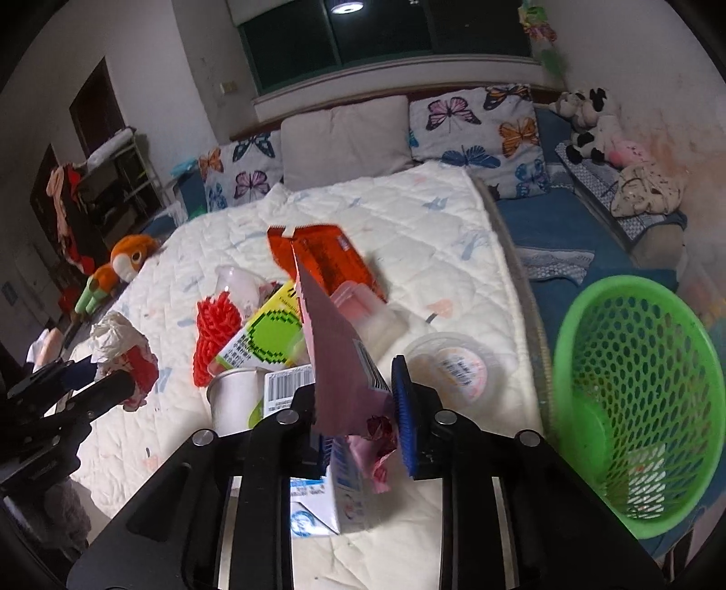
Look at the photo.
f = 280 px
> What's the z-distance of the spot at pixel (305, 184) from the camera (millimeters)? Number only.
1146
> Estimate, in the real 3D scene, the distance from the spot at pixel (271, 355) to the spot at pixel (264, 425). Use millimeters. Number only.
148
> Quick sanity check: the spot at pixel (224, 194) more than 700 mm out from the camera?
yes
